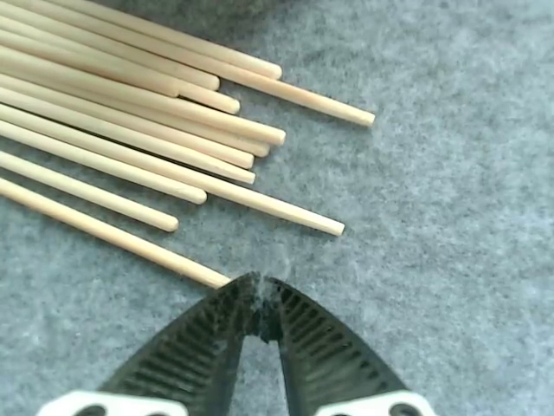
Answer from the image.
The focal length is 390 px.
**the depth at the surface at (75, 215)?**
About 14.2 centimeters.

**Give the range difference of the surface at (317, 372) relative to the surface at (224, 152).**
About -5.4 centimeters.

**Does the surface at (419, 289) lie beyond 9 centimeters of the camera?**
Yes.

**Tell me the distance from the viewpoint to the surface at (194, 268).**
About 13.7 centimeters.

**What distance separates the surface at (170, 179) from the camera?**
About 14.1 centimeters.

